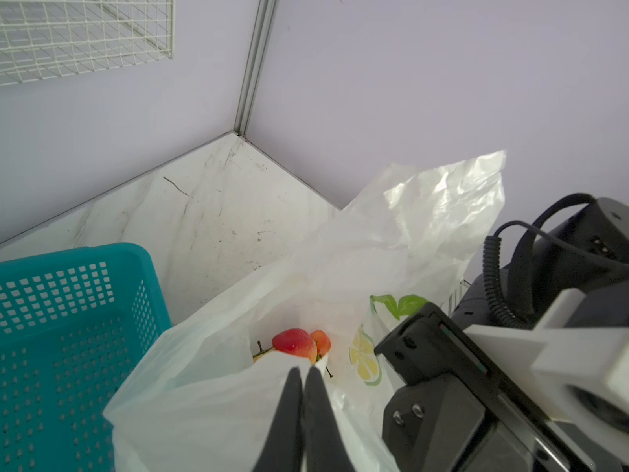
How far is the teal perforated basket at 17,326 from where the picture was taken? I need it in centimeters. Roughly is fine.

32 centimeters

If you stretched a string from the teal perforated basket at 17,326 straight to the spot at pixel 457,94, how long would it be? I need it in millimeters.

817 millimeters

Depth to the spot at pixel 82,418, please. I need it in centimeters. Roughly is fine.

31 centimeters

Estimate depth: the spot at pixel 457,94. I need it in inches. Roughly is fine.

22 inches

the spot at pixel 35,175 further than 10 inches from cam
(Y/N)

Y

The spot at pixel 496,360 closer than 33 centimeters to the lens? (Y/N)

Y

